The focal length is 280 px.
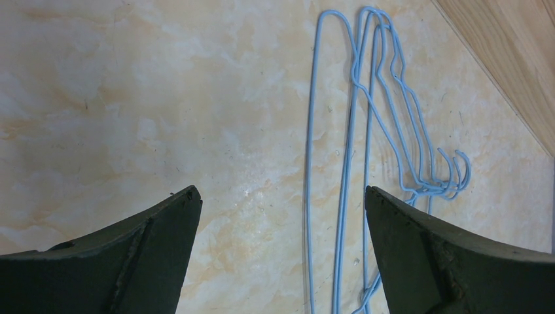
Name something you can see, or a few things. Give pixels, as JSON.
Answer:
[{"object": "blue hangers", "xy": [308, 196]}]

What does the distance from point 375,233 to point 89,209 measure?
187 millimetres

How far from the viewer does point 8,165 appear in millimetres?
171

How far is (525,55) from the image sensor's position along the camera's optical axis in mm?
399

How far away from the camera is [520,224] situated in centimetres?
54.0

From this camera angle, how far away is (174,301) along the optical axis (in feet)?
0.376

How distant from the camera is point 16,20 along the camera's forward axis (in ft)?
0.558

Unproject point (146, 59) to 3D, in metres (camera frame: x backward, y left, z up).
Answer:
(-0.206, 0.099, 0.072)

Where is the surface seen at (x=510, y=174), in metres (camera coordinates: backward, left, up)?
(-0.510, -0.417, -0.031)

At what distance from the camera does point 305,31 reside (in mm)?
274

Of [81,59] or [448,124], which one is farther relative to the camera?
[448,124]

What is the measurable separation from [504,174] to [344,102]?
1.291 feet

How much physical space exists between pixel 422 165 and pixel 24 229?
0.390 meters

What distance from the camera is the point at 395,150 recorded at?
326 millimetres

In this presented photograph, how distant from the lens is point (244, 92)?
24.5cm

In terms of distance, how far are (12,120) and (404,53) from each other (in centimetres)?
37.7

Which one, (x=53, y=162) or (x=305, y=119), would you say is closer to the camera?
(x=53, y=162)

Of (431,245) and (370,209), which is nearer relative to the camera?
(431,245)
